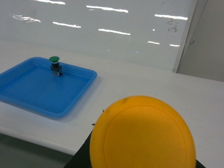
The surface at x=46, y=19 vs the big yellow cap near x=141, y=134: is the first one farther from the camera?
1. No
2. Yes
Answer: 2.
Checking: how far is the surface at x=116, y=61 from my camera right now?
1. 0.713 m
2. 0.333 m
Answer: 1.
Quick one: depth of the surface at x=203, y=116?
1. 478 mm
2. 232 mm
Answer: 1.
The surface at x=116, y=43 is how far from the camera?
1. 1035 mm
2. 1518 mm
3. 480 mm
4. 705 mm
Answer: 4.
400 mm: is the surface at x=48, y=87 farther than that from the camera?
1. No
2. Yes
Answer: 2.
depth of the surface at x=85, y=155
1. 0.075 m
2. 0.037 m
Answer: 1.
